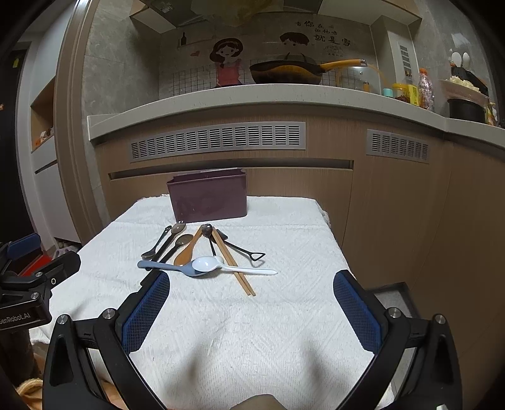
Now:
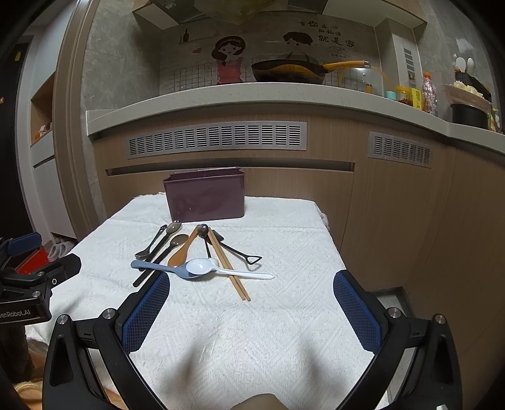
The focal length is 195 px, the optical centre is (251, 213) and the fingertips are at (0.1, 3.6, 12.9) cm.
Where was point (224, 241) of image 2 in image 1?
[228, 240]
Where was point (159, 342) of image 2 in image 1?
[168, 338]
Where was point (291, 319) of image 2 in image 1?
[294, 312]
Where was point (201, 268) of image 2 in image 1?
[207, 266]
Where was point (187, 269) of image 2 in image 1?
[193, 267]
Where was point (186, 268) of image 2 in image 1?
[192, 266]
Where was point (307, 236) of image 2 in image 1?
[309, 233]
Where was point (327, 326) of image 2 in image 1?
[330, 318]
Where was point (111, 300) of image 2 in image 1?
[118, 300]
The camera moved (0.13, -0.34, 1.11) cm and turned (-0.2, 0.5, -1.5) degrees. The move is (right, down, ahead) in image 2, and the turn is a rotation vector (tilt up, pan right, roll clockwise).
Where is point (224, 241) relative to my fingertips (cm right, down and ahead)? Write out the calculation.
Same point in image 1: (228, 240)
Lens distortion: small
Without the rotation = (228, 240) rotated by (0.2, -0.5, 1.5) degrees = (226, 239)
Disparity in x = 226 - 224 = 2 px, too small to triangulate
Depth by eye: about 36.5 cm
Right of the camera = (x - centre x) * depth / focal length = (224 - 251) * 36.5 / 195 = -5.1 cm
Down from the camera = (y - centre y) * depth / focal length = (241 - 213) * 36.5 / 195 = 5.2 cm
Offset = (right, down, depth) - fingertips = (-5.1, 5.2, 36.5) - (0.1, 3.6, 12.9) = (-5.2, 1.6, 23.6) cm
Between the fingers? no
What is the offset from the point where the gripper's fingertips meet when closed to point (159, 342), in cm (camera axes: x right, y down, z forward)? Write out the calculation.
Same point in image 1: (168, 338)
Lens distortion: too large to triangulate
Depth by eye: about 17.0 cm
Right of the camera: about -10.6 cm
Down from the camera: about 14.8 cm
Offset = (right, down, depth) - fingertips = (-10.6, 14.8, 17.0) - (0.1, 3.6, 12.9) = (-10.7, 11.2, 4.1) cm
Between the fingers? no
